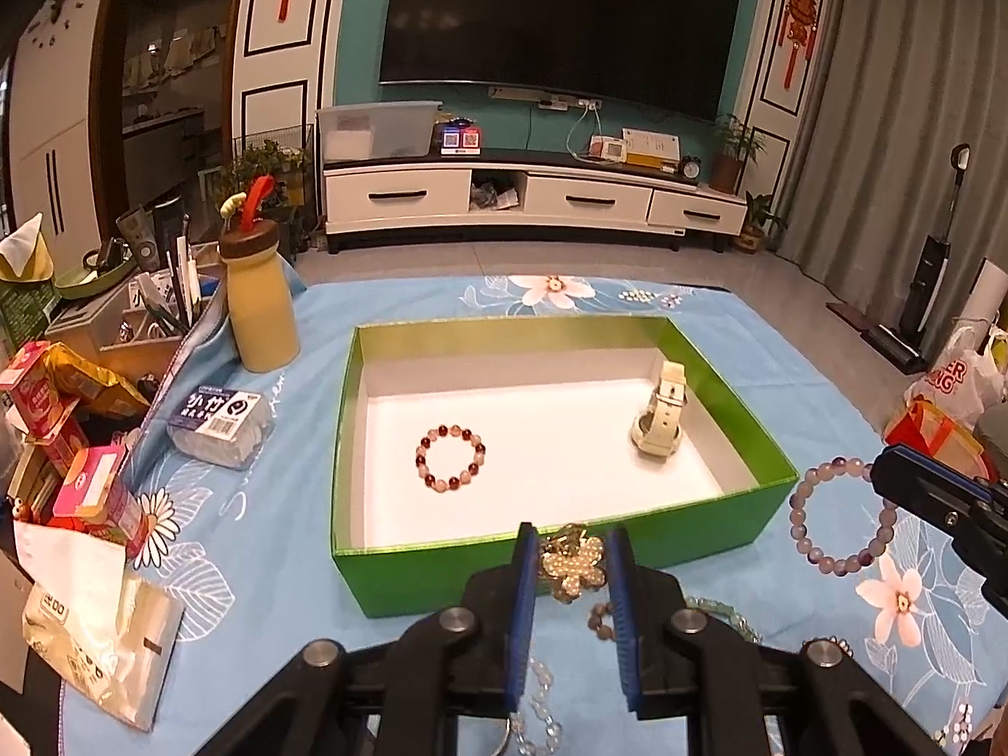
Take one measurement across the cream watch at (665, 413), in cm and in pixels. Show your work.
True span ≈ 7.2 cm
Edges: (645, 456), (685, 375)
Span in pixels = √((685 − 645)² + (456 − 375)²) = 90 px
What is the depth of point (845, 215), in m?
1.999
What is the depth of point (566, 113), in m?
1.763
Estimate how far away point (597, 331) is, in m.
0.386
